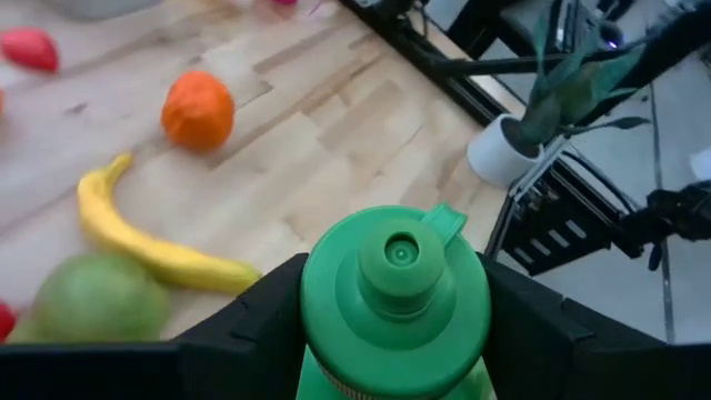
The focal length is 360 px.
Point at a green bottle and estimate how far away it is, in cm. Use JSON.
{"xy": [396, 301], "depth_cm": 7.1}
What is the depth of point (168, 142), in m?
0.37
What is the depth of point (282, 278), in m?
0.09
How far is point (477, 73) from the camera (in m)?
0.61
